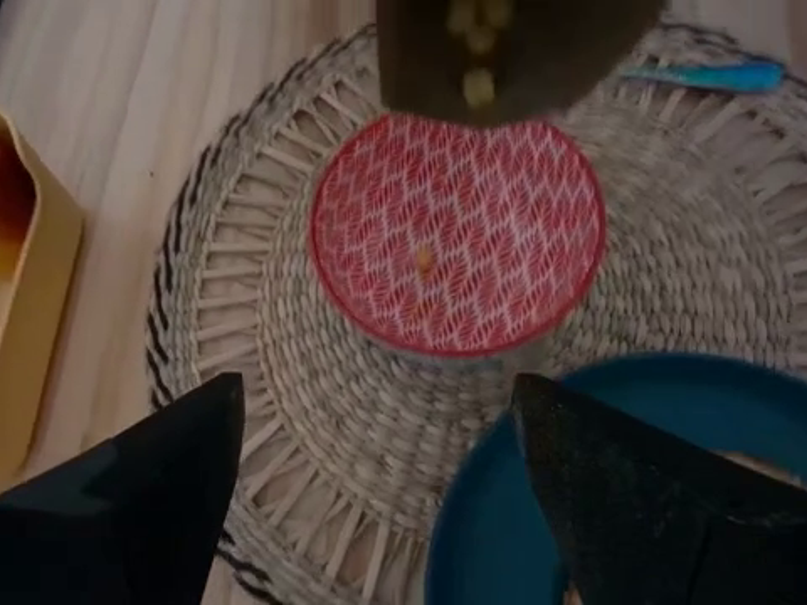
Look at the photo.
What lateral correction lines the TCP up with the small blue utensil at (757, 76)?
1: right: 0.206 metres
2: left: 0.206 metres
1
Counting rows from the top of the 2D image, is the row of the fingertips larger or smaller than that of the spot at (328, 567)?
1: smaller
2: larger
1
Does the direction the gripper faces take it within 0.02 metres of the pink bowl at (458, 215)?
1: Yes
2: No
2
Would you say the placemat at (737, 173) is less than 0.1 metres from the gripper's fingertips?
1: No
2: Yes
1
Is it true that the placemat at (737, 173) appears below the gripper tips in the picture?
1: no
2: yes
1
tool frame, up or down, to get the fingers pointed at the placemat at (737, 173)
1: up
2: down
1
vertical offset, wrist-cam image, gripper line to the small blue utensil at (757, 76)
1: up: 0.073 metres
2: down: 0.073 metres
1
